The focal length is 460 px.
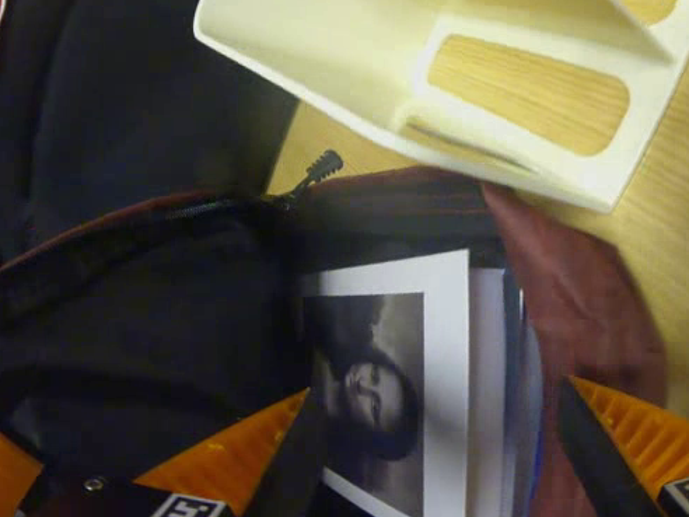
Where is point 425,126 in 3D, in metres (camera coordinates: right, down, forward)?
(0.053, -0.100, 0.284)

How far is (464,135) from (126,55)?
1.223 feet

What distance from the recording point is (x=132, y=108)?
451 millimetres

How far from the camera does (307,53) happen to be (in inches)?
10.76

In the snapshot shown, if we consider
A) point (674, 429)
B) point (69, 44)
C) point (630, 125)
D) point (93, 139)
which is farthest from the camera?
point (93, 139)

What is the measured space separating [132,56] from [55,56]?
0.298 ft

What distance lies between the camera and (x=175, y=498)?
0.08 metres

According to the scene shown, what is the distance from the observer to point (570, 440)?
11.4cm

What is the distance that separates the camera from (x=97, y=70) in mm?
388

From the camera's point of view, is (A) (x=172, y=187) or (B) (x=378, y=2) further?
(A) (x=172, y=187)

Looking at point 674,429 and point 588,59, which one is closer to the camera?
point 674,429

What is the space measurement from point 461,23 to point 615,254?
0.21m

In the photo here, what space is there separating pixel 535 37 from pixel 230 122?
40.9 centimetres

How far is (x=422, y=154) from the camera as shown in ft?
0.41

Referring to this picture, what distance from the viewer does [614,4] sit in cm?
11.5

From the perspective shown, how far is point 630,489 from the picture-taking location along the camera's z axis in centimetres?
7.4

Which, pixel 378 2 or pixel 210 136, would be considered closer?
pixel 378 2

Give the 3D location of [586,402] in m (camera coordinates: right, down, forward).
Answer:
(0.072, 0.053, 0.118)

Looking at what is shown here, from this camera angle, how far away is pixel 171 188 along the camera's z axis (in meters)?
0.54

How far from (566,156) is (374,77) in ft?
0.54

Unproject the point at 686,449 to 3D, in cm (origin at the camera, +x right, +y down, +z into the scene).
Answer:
(8.2, 5.9, 7.9)

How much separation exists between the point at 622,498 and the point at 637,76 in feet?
0.65

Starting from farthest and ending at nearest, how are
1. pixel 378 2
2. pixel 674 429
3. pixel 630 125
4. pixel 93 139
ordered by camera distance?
pixel 93 139 → pixel 378 2 → pixel 630 125 → pixel 674 429
